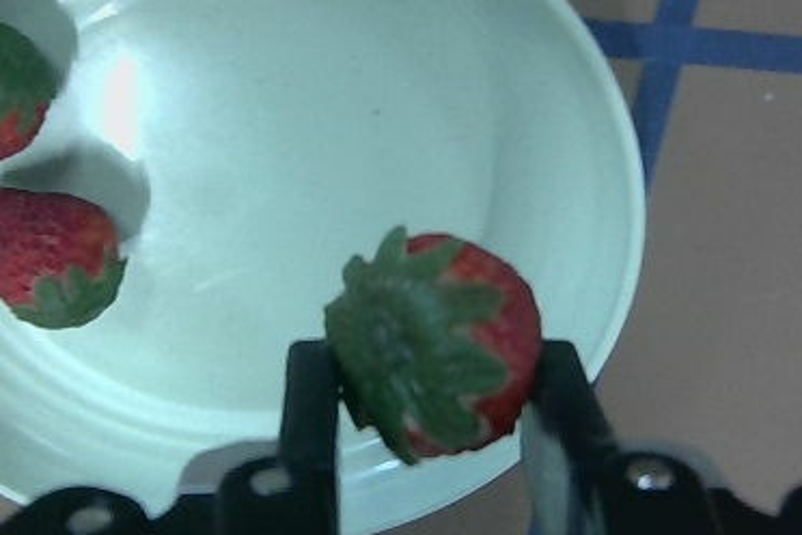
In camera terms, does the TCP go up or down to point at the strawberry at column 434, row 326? Up
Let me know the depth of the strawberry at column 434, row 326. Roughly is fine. 5 inches
